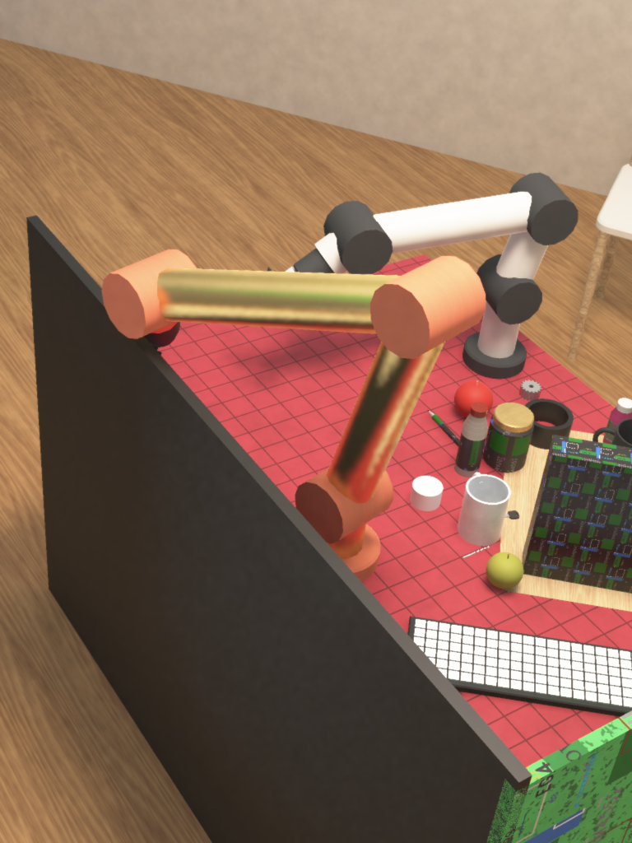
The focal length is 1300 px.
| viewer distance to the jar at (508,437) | 2.32 metres. |
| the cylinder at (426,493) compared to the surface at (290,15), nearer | The cylinder at (426,493). |
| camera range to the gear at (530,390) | 2.55 metres. |
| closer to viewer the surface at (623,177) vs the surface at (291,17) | The surface at (623,177). |
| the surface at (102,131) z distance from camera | 4.70 metres. |
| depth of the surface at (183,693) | 2.35 metres. |
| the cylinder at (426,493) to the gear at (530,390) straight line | 0.41 metres. |
